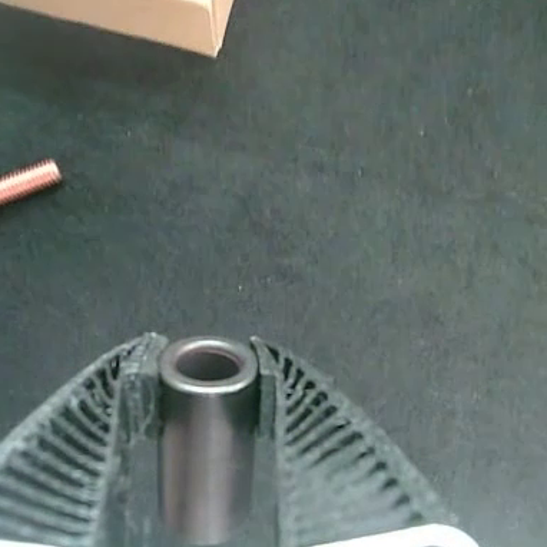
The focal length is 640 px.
Input: Please estimate the real-world length of the sleeve, taking its longest visible dimension. Report lengths in millimeters.
Output: I make the sleeve about 43 mm.
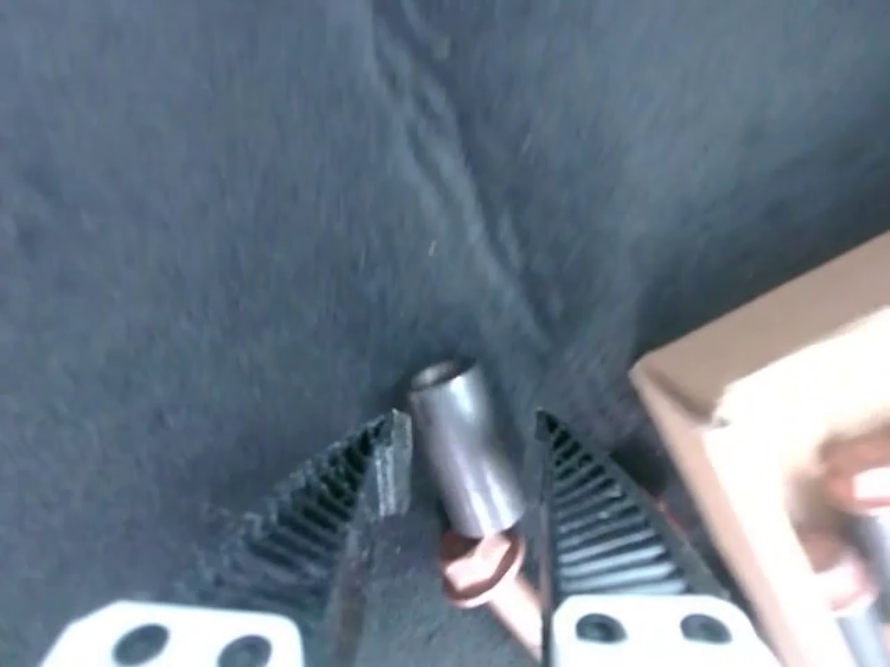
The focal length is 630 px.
Input: Please estimate the real-world length of the steel sleeve, taking its longest visible dimension. Report lengths in millimeters.
Output: I make the steel sleeve about 39 mm.
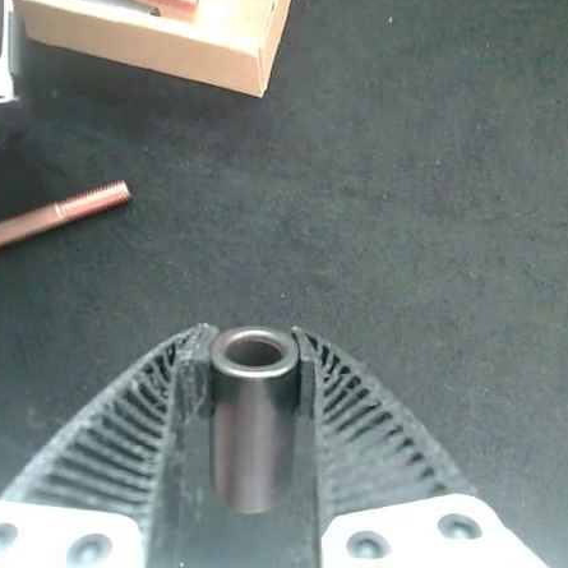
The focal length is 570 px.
Input: Please estimate the real-world length of the dark cylindrical sleeve, taking its longest visible dimension. Report lengths in millimeters.
Output: I make the dark cylindrical sleeve about 43 mm.
